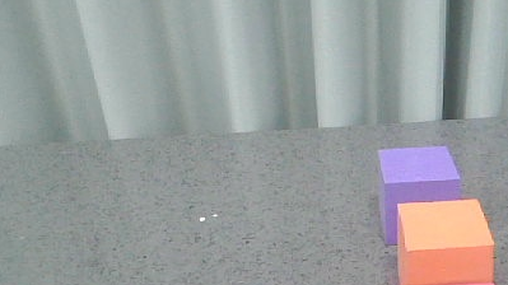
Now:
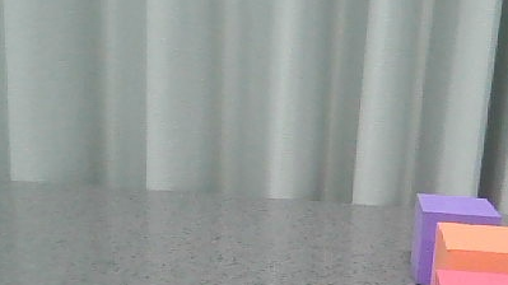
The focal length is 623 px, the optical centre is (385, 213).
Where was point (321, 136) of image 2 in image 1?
[276, 61]
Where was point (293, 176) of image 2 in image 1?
[254, 107]
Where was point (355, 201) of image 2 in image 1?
[321, 124]
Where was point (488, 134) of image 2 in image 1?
[447, 37]
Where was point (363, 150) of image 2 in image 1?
[321, 74]
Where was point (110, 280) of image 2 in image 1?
out of view
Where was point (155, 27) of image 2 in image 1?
out of view
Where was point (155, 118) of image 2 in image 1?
[101, 70]
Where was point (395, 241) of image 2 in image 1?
[363, 182]
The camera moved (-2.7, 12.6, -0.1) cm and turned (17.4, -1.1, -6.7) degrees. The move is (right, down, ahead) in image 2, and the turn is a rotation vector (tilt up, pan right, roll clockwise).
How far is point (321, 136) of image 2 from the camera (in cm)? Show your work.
Match in image 1: (276, 61)
Lens distortion: small
With the camera's turn undone = (276, 61) rotated by (-17.4, 1.1, 6.7) degrees = (298, 242)
Shift in y = 242 - 136 = 106 px
Pixels from centre = 242 - 213 = 29 px
Depth = (focal length * move down - pixels from centre * move ahead) / shift = (623 * 12.6 - 29 * (-0.1)) / 106 = (7849.8 - (-2.9)) / 106 = 7852.7 / 106 = 74.1 cm
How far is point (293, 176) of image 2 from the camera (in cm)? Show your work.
Match in image 1: (254, 107)
Lens distortion: small
With the camera's turn undone = (254, 107) rotated by (-17.4, 1.1, 6.7) degrees = (270, 284)
Shift in y = 284 - 176 = 108 px
Pixels from centre = 284 - 213 = 71 px
Depth = (focal length * move down - pixels from centre * move ahead) / shift = (623 * 12.6 - 71 * (-0.1)) / 108 = (7849.8 - (-7.1)) / 108 = 7856.9 / 108 = 72.7 cm
